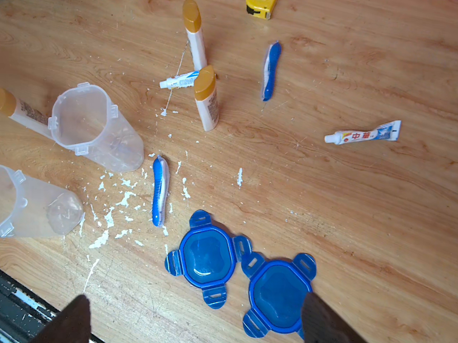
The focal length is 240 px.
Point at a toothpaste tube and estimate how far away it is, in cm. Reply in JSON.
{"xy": [387, 132], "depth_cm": 35.9}
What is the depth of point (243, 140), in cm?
40.4
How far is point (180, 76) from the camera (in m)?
0.431
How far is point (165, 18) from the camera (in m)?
0.492
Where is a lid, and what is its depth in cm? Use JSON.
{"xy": [279, 278], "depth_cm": 33.8}
